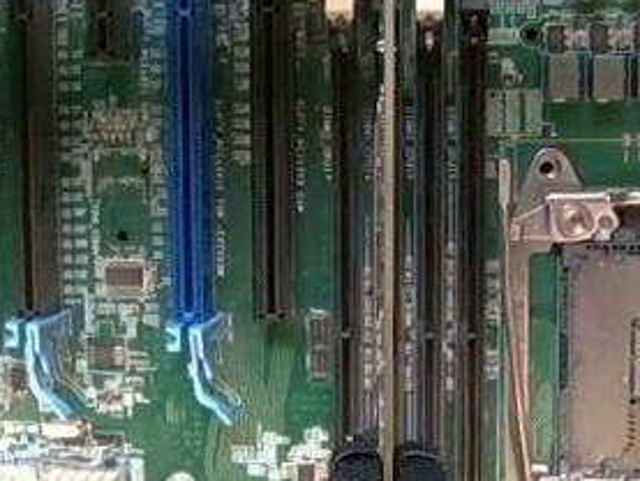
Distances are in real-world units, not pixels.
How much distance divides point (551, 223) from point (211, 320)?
0.086 meters

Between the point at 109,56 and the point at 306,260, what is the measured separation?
7.1 cm

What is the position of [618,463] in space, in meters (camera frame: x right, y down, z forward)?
(0.073, 0.055, 0.226)

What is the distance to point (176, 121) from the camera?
0.224 m

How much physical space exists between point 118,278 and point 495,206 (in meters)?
0.097

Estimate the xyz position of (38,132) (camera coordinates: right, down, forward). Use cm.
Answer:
(-7.2, -2.8, 23.1)

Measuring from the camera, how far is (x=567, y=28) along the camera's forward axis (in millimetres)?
218

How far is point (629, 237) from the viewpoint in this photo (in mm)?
221

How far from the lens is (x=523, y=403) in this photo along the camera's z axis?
0.729 feet

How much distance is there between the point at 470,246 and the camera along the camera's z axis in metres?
0.223

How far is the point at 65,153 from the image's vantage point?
0.766 feet

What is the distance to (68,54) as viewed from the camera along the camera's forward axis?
0.757 feet

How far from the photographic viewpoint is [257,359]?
0.234 m

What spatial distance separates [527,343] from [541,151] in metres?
0.047
